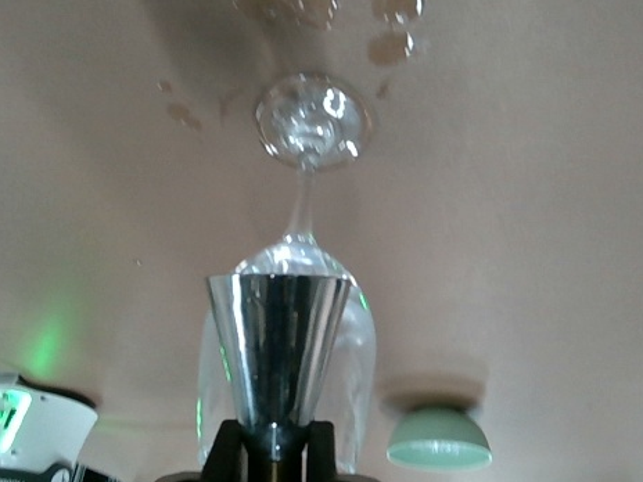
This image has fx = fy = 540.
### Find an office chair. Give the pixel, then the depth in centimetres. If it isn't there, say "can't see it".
can't see it

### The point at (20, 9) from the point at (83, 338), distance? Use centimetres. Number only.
41.8

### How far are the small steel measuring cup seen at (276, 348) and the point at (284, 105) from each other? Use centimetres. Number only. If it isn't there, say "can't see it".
20.8

